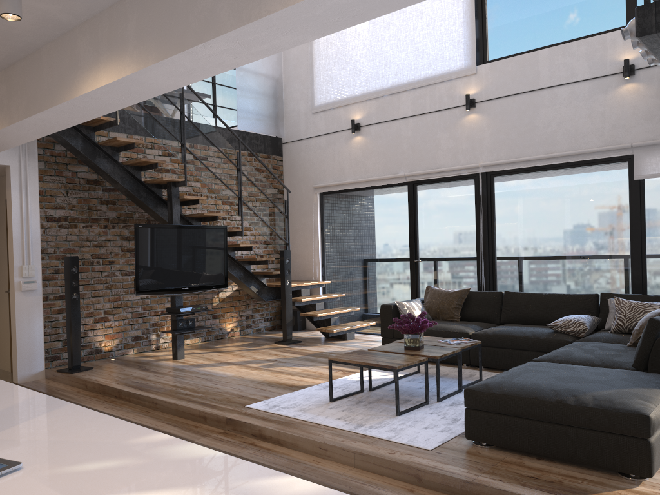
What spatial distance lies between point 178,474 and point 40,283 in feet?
18.4

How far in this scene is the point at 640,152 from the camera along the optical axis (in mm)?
5608

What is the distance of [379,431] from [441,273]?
379 centimetres

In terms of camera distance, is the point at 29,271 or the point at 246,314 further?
the point at 246,314

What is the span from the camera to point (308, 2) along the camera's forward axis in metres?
2.39

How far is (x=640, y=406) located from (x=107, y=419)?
2.52m

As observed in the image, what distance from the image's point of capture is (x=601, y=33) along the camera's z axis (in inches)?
231

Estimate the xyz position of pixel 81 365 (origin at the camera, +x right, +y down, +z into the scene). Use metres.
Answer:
(-2.74, 1.20, 6.31)

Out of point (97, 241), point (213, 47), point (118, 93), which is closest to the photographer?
point (213, 47)

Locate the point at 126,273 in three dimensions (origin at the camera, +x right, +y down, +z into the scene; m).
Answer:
(-2.45, 0.21, 6.85)

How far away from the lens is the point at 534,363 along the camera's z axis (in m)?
3.91

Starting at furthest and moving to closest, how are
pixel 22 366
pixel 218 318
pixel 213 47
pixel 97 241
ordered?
1. pixel 218 318
2. pixel 97 241
3. pixel 22 366
4. pixel 213 47

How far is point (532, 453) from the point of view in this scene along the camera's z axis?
314cm

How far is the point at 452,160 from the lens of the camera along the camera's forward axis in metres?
6.96

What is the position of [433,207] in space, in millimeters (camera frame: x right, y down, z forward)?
(1312, -623, 7251)

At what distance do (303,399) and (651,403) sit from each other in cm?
247

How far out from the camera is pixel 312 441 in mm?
3579

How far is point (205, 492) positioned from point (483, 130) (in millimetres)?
6227

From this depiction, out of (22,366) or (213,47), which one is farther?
(22,366)

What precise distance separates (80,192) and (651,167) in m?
6.01

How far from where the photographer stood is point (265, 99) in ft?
28.0

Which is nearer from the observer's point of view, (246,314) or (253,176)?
(253,176)

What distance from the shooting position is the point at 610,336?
15.9ft
